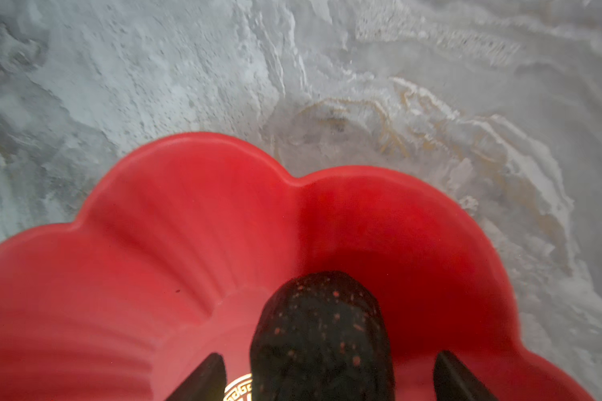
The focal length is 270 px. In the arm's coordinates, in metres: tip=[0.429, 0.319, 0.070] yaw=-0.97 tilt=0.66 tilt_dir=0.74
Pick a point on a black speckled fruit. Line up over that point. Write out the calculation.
Black speckled fruit: at (321, 359)
Going straight down, the gripper lands at: (325, 367)
Error right in the picture ≈ 0.000 m
Error up in the picture ≈ 0.006 m
Picture right, in the arm's axes = (cos(yaw), sin(yaw)) = (cos(-0.97), sin(-0.97)) = (0.565, -0.825)
Picture up, in the arm's axes = (-sin(yaw), cos(yaw)) = (0.825, 0.565)
Move = error right · picture right + error up · picture up = 0.000 · (0.565, -0.825) + 0.006 · (0.825, 0.565) = (0.005, 0.003) m
Goal = tip + move = (0.429, 0.319) + (0.005, 0.003) = (0.434, 0.322) m
Length of the move = √(0.005² + 0.003²) = 0.006 m
Lined up before moving (within 0.02 m)? 0.006 < 0.02, so yes
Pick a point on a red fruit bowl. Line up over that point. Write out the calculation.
Red fruit bowl: at (102, 302)
Going straight down, the gripper lands at: (325, 367)
Error right in the picture ≈ -0.107 m
Error up in the picture ≈ 0.017 m
Picture right, in the arm's axes = (cos(yaw), sin(yaw)) = (cos(-0.97), sin(-0.97)) = (0.565, -0.825)
Picture up, in the arm's axes = (-sin(yaw), cos(yaw)) = (0.825, 0.565)
Move = error right · picture right + error up · picture up = -0.107 · (0.565, -0.825) + 0.017 · (0.825, 0.565) = (-0.046, 0.098) m
Goal = tip + move = (0.429, 0.319) + (-0.046, 0.098) = (0.383, 0.417) m
Length of the move = √((-0.046)² + 0.098²) = 0.108 m
Lined up before moving (within 0.02 m)? 0.108 ≥ 0.02, so no
